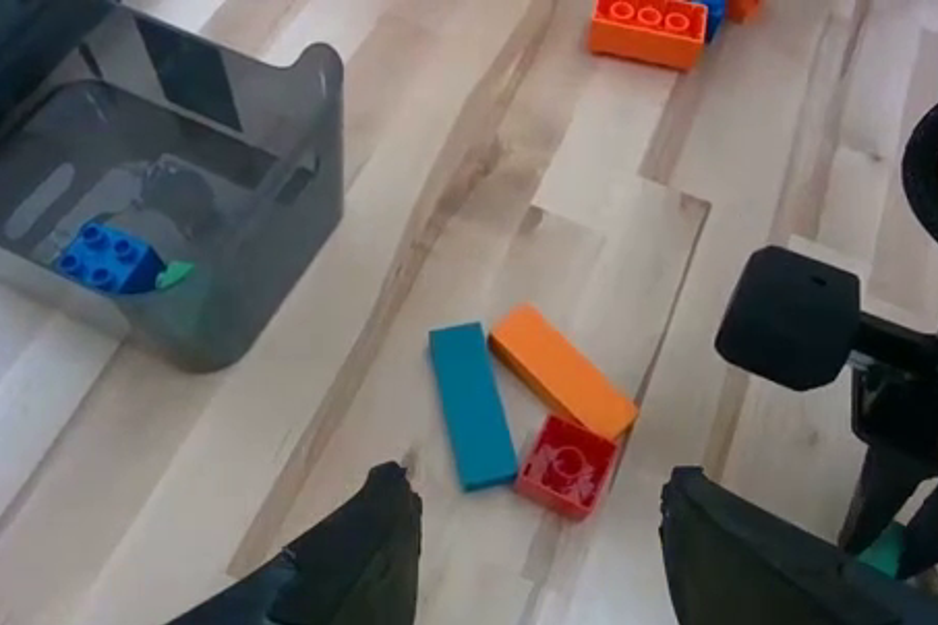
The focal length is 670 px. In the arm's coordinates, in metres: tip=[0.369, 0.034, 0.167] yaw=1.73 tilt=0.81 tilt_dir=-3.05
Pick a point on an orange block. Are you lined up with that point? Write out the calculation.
Orange block: at (529, 344)
Going straight down, the gripper lands at: (476, 622)
Offset right in the image ~ 0.022 m
Offset up in the image ~ 0.115 m
Image right, in the arm's axes = (cos(yaw), sin(yaw)) = (cos(1.73), sin(1.73)) = (-0.159, 0.987)
Image up, in the arm's axes = (-sin(yaw), cos(yaw)) = (-0.987, -0.159)
Move = offset right * image right + offset up * image up = 0.022 * (-0.159, 0.987) + 0.115 * (-0.987, -0.159) = (-0.117, 0.003) m
Goal = tip + move = (0.369, 0.034) + (-0.117, 0.003) = (0.252, 0.037) m
Distance to move = sqrt((-0.117)**2 + 0.003**2) = 0.117 m
Lined up (within 0.02 m)? 0.117 >= 0.02, so no
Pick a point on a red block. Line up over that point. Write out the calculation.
Red block: at (570, 458)
Going straight down, the gripper lands at: (476, 622)
Offset right in the image ~ 0.037 m
Offset up in the image ~ 0.062 m
Image right, in the arm's axes = (cos(yaw), sin(yaw)) = (cos(1.73), sin(1.73)) = (-0.159, 0.987)
Image up, in the arm's axes = (-sin(yaw), cos(yaw)) = (-0.987, -0.159)
Move = offset right * image right + offset up * image up = 0.037 * (-0.159, 0.987) + 0.062 * (-0.987, -0.159) = (-0.067, 0.027) m
Goal = tip + move = (0.369, 0.034) + (-0.067, 0.027) = (0.302, 0.061) m
Distance to move = sqrt((-0.067)**2 + 0.027**2) = 0.072 m
Lined up to begin with (within 0.02 m)? 0.072 >= 0.02, so no
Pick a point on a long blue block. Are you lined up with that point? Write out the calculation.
Long blue block: at (460, 354)
Going straight down, the gripper lands at: (476, 622)
Offset right in the image ~ -0.009 m
Offset up in the image ~ 0.110 m
Image right, in the arm's axes = (cos(yaw), sin(yaw)) = (cos(1.73), sin(1.73)) = (-0.159, 0.987)
Image up, in the arm's axes = (-sin(yaw), cos(yaw)) = (-0.987, -0.159)
Move = offset right * image right + offset up * image up = -0.009 * (-0.159, 0.987) + 0.110 * (-0.987, -0.159) = (-0.107, -0.026) m
Goal = tip + move = (0.369, 0.034) + (-0.107, -0.026) = (0.262, 0.008) m
Distance to move = sqrt((-0.107)**2 + (-0.026)**2) = 0.110 m
Lined up (within 0.02 m)? 0.110 >= 0.02, so no
